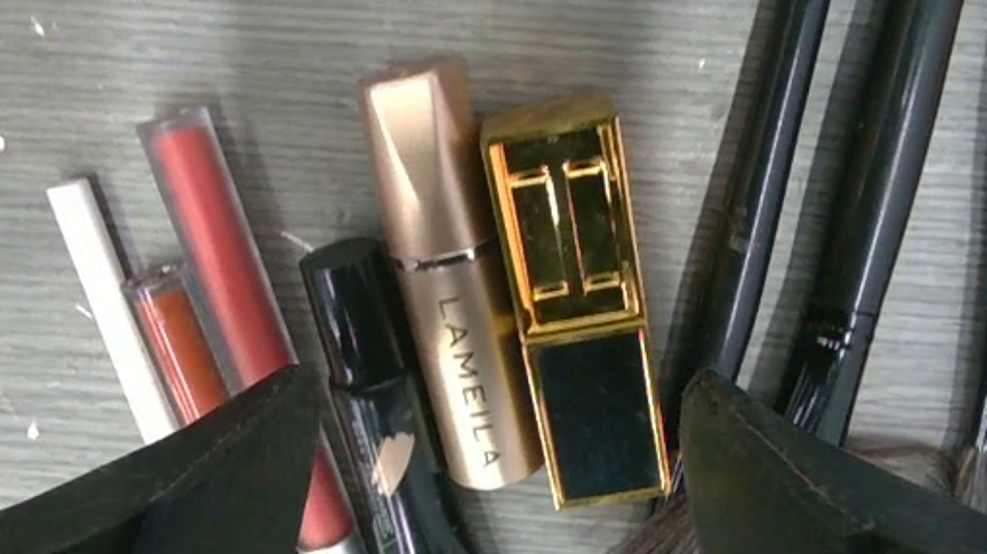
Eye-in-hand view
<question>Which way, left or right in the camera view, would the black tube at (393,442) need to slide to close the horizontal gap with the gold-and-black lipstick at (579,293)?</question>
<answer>Right</answer>
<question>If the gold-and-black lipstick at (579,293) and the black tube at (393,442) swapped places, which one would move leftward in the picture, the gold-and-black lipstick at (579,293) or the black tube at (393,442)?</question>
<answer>The gold-and-black lipstick</answer>
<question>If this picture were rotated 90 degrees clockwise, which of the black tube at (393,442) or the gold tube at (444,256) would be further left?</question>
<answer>The black tube</answer>
